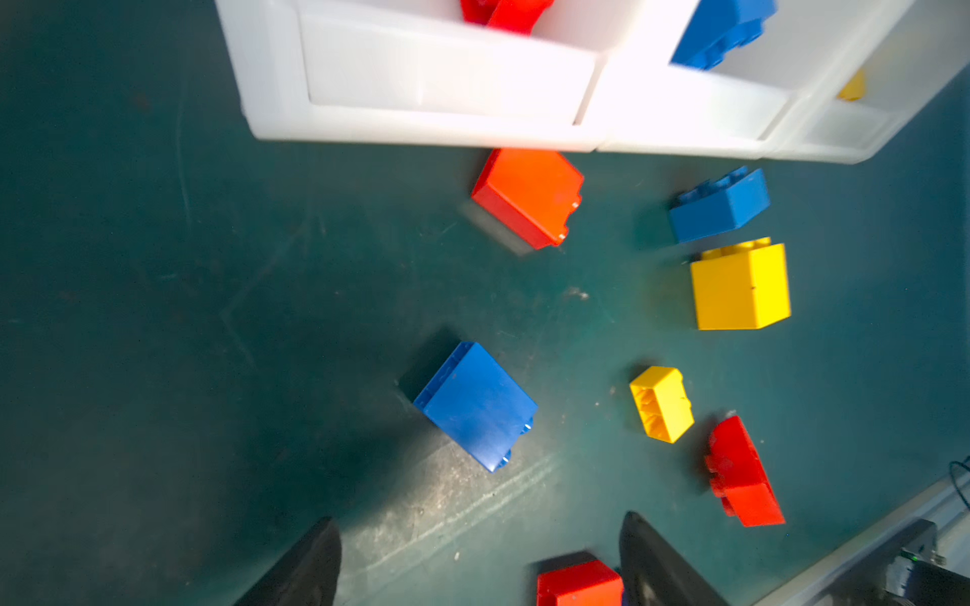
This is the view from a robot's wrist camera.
To shift the view from the red plastic brick at 739,483 toward the blue lego at 473,400, should the camera pan left or right?
Answer:
left
If the two were slid sideways, each keeping its distance from the camera, until they overlapped in the picture, which of the blue lego at 473,400 or the red plastic brick at 739,483 would be on top?
Answer:
the blue lego
If I draw an arrow from the gripper to the red plastic brick at 739,483, does it point right or left?
Answer:
right
If the camera may only move in a straight line, which of the blue lego at 473,400 or the red plastic brick at 739,483 is the longer trip to bump?
Answer:
the red plastic brick
Which side of the blue lego at 473,400, right or left from the camera's view, is farther from the small yellow plastic brick at 662,400 for a hand to reach in?
Answer:
left
If the gripper visits the small yellow plastic brick at 662,400 and then comes home, is the outward part of the trip rightward as seen from the wrist camera?
Answer:
yes
